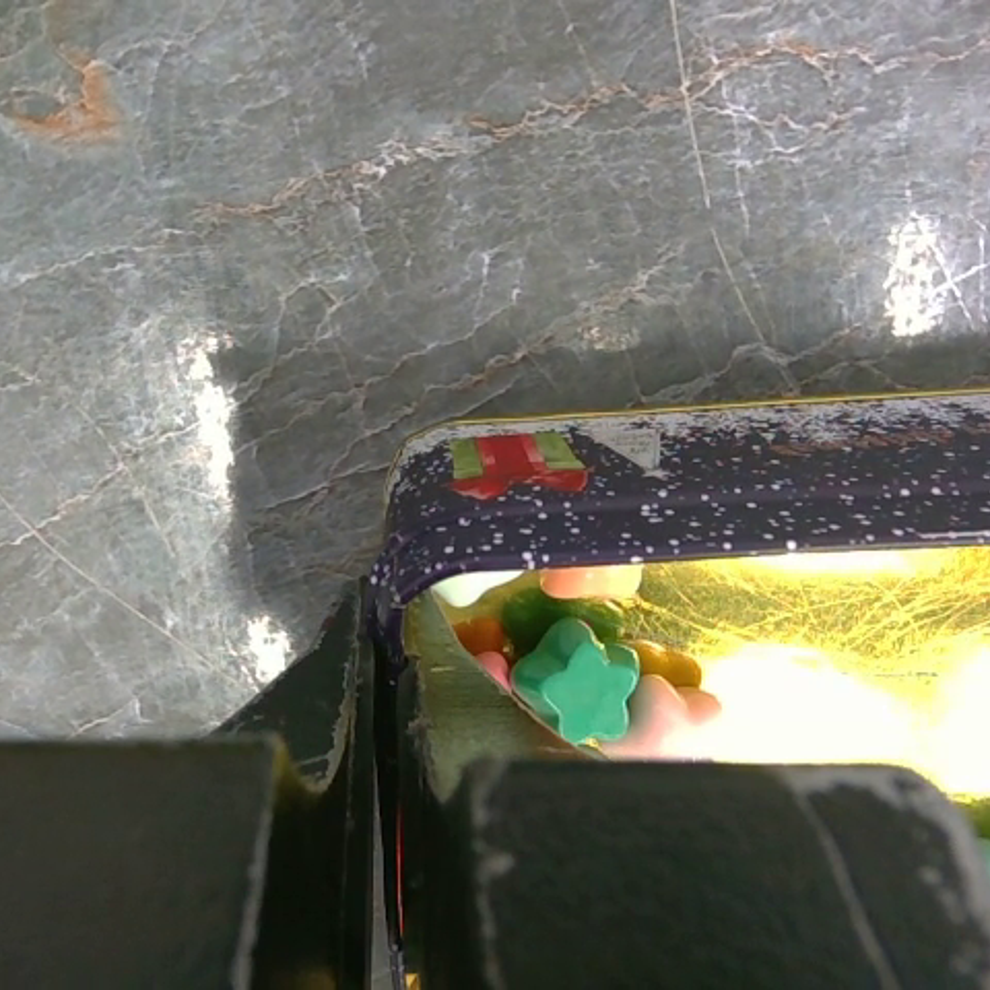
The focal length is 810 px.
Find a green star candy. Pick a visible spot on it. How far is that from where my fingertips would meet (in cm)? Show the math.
Where the fingertips would meet: pixel (390, 599), depth ≈ 14.9 cm
Green star candy: pixel (578, 681), depth ≈ 15.7 cm
Forward = object depth - fingertip depth = 15.7 - 14.9 = 0.8 cm
Right of the fingertips ≈ 3.6 cm
Down from the fingertips ≈ 1.7 cm
Distance = sqrt(forward^2 + right^2 + down^2) = sqrt(0.8^2 + 3.6^2 + 1.7^2) = 4.1 cm
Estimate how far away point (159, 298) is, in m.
0.146
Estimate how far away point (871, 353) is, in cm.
16.1
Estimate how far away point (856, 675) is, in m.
0.176
